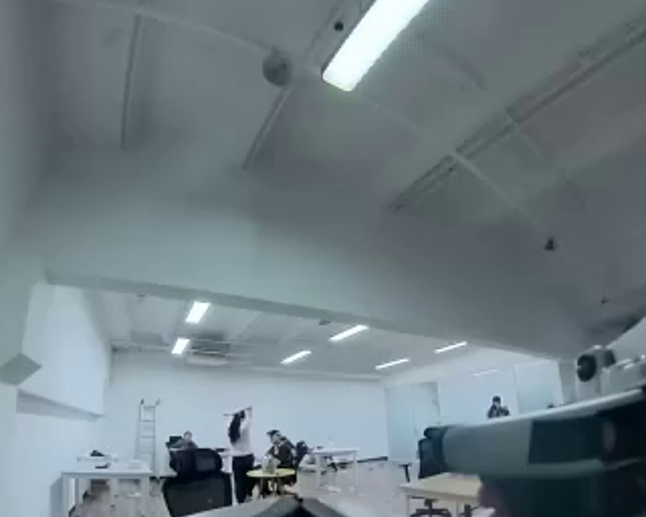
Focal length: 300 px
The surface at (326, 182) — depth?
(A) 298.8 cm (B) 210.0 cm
(A) 298.8 cm
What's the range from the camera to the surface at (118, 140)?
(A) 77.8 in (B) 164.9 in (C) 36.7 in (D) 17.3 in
(A) 77.8 in
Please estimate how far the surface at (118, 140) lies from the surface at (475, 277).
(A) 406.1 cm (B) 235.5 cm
(A) 406.1 cm
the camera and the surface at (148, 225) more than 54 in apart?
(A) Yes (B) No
(A) Yes
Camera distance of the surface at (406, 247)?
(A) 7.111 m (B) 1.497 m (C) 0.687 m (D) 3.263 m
(D) 3.263 m
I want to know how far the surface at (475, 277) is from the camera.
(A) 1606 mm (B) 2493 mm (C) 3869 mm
(C) 3869 mm
